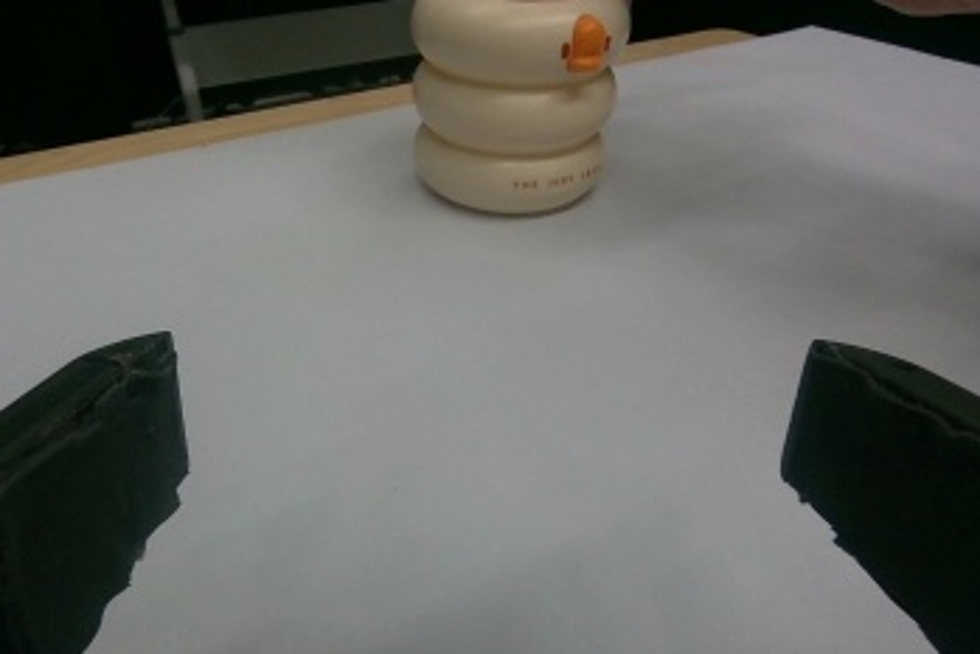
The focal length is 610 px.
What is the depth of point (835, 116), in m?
0.42
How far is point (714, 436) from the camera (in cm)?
20.2
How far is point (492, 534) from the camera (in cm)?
17.5
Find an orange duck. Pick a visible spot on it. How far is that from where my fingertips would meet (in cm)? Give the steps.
Where the fingertips would meet: at (478, 378), depth ≈ 11.4 cm
Orange duck: at (512, 119), depth ≈ 27.7 cm
Forward = object depth - fingertip depth = 27.7 - 11.4 = 16.3 cm
Right of the fingertips ≈ 2.9 cm
Down from the fingertips ≈ -10.7 cm
Total distance = √(forward² + right² + down²) = √(16.3² + 2.9² + (-10.7)²) = 19.7 cm
